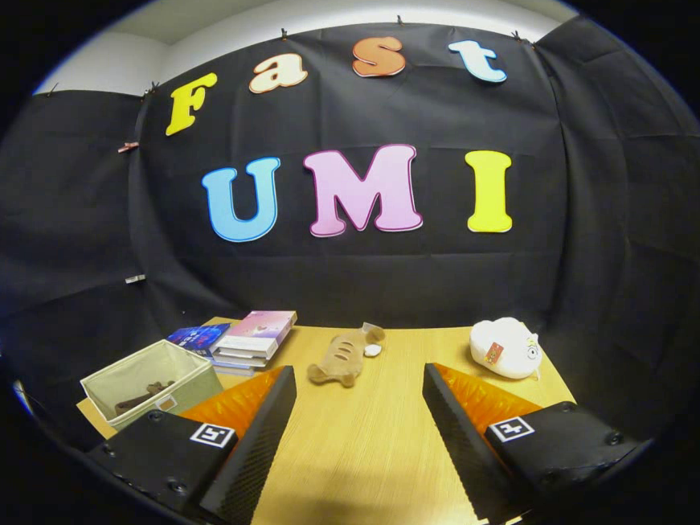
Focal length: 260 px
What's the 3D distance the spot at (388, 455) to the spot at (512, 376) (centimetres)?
My estimate is 30.6 centimetres.
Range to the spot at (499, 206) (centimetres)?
Maybe 72.7 centimetres.
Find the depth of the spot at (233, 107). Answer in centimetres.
The camera is 78.1 centimetres from the spot at (233, 107).
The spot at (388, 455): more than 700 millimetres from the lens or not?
No
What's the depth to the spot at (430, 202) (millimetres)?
761 millimetres.
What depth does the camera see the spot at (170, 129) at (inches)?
The spot at (170, 129) sits about 33.4 inches away.
